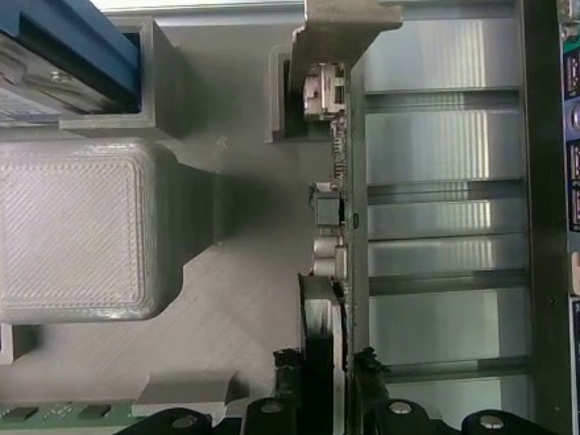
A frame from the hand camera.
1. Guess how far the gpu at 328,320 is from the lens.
5.5 in
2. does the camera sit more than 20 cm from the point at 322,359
No
